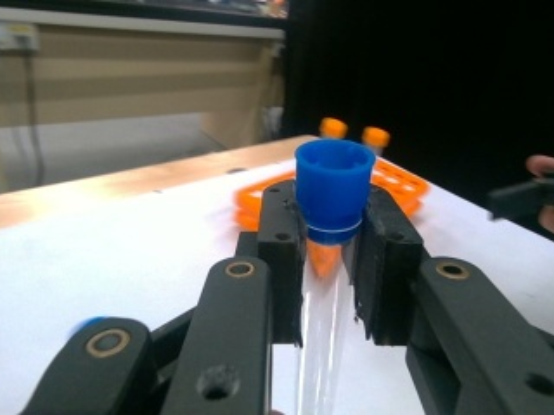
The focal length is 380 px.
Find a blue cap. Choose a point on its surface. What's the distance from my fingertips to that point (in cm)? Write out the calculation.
Where the fingertips would meet: at (317, 214), depth ≈ 11.2 cm
Blue cap: at (336, 201), depth ≈ 8.9 cm
Forward = object depth - fingertip depth = 8.9 - 11.2 = -2.3 cm
Right of the fingertips ≈ 0.3 cm
Down from the fingertips ≈ -0.3 cm
Total distance = √(forward² + right² + down²) = √((-2.3)² + 0.3² + (-0.3)²) = 2.3 cm
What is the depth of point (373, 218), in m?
0.09
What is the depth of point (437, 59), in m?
1.16
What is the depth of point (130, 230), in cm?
39.0
